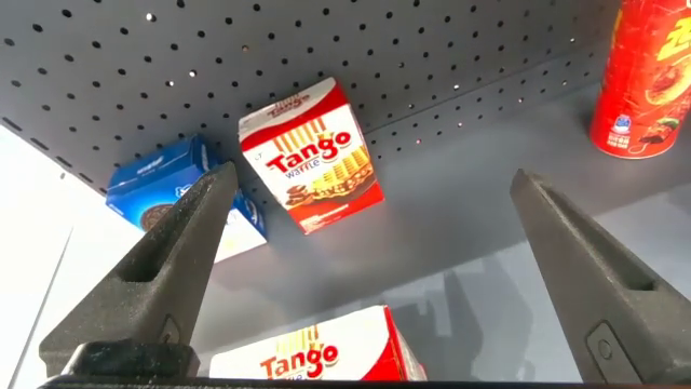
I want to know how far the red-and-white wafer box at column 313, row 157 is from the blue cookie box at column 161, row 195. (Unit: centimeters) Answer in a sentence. The direct distance between the red-and-white wafer box at column 313, row 157 and the blue cookie box at column 161, row 195 works out to 14.8 cm.
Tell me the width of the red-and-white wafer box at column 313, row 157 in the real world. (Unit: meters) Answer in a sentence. The width of the red-and-white wafer box at column 313, row 157 is 0.103 m.
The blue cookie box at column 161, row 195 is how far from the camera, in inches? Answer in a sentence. The distance between the lens and the blue cookie box at column 161, row 195 is 13.1 in.
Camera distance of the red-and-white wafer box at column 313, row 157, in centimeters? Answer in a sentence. From where the picture was taken, the red-and-white wafer box at column 313, row 157 is about 33.6 cm away.
